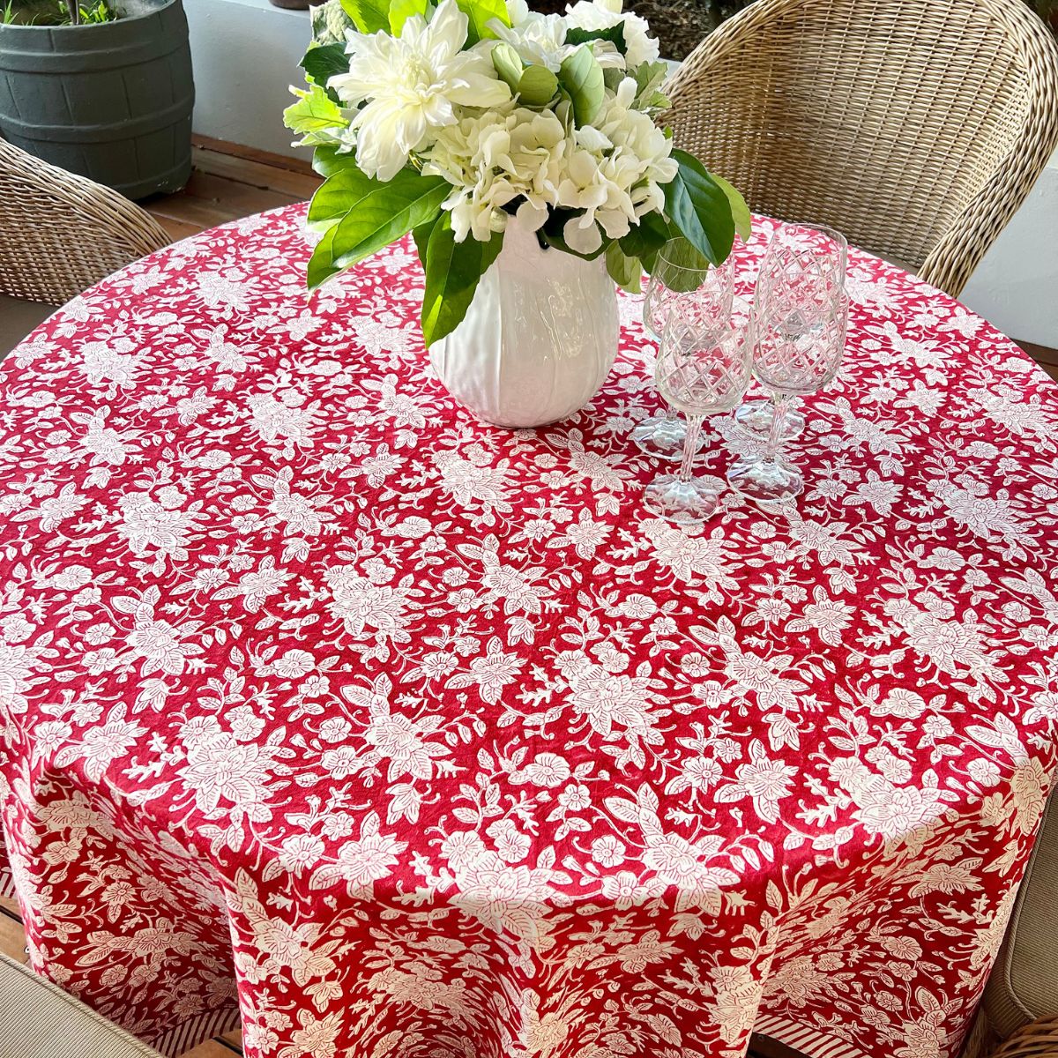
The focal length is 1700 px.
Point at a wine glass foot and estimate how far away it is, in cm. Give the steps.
Pixel: (681, 499)
Edges: (644, 494), (718, 504)
Size in the image = √((718 − 644)² + (504 − 494)²) = 75 px
True size ≈ 6.4 cm
Depth = focal length × true size ÷ size in the image = 1700 × 6.4 ÷ 75 = 145.1 cm
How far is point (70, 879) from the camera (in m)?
1.287
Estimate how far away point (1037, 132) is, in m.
1.918
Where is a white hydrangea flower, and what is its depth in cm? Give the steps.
Pixel: (614, 173)
Edges: (586, 250), (635, 84)
Size in the image = √((635 − 586)² + (250 − 84)²) = 173 px
True size ≈ 13.5 cm
Depth = focal length × true size ÷ size in the image = 1700 × 13.5 ÷ 173 = 132.7 cm
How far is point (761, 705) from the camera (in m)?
1.251
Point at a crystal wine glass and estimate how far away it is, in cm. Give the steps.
Pixel: (697, 393)
Edges: (678, 523), (710, 317)
Size in the image = √((710 − 678)² + (523 − 317)²) = 208 px
True size ≈ 17.0 cm
Depth = focal length × true size ÷ size in the image = 1700 × 17.0 ÷ 208 = 138.9 cm
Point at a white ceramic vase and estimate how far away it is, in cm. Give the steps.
Pixel: (531, 335)
Edges: (480, 418), (580, 259)
Size in the image = √((580 − 480)² + (418 − 259)²) = 188 px
True size ≈ 15.8 cm
Depth = focal length × true size ÷ size in the image = 1700 × 15.8 ÷ 188 = 142.9 cm
